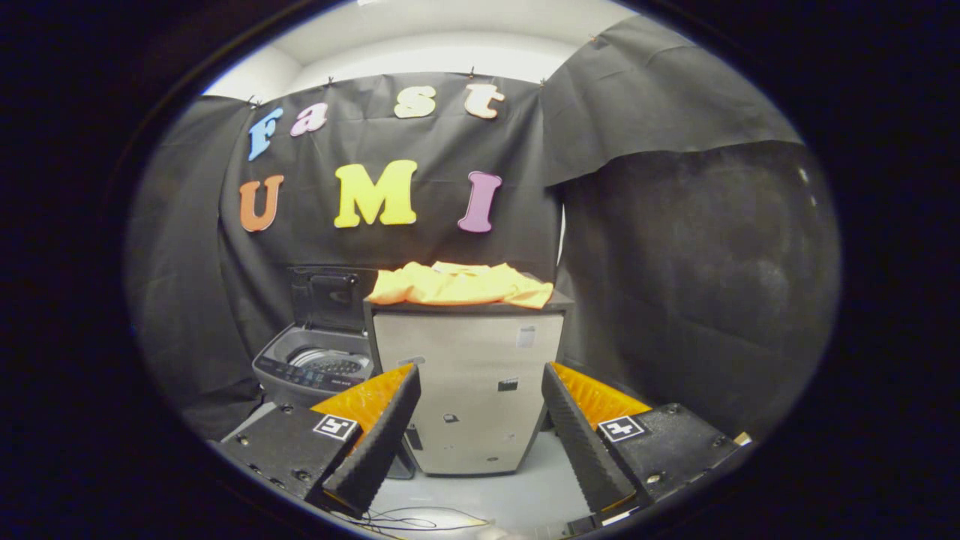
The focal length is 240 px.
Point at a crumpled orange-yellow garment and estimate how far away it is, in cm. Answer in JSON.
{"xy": [461, 285], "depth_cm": 47.5}
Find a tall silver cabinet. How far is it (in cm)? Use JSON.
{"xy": [469, 390], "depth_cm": 42.6}
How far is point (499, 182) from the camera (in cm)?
96.9
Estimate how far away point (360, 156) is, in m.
0.816
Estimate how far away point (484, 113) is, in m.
0.873
